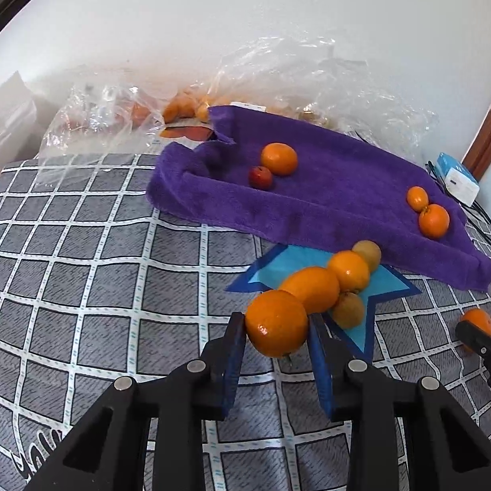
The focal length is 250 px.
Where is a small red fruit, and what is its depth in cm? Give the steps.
Position in the image: (260, 178)
Opposite edges: (248, 178), (272, 178)
Apparent size = 272 - 248 = 24 px
Actual size ≈ 2.3 cm
Distance = focal length * actual size / apparent size = 250 * 2.3 / 24 = 24.0 cm
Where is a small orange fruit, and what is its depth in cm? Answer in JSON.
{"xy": [276, 321], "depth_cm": 10.5}
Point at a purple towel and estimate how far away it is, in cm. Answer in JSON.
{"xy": [344, 195], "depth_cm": 26.7}
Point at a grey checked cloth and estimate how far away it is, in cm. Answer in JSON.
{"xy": [83, 287], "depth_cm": 12.8}
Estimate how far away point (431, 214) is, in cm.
24.4
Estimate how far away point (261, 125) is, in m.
0.302
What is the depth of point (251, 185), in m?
0.227
